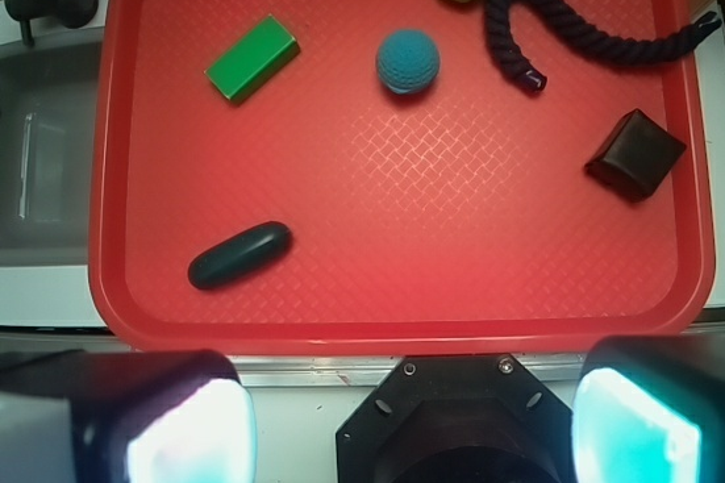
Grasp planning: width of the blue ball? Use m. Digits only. 0.039
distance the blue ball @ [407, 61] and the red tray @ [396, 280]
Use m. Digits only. 0.138
